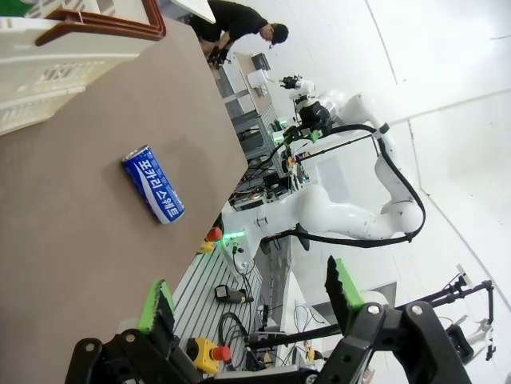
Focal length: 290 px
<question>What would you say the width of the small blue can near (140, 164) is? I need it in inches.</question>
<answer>2.1 in.</answer>
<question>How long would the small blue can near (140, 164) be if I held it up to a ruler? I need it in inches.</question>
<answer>5.3 in.</answer>
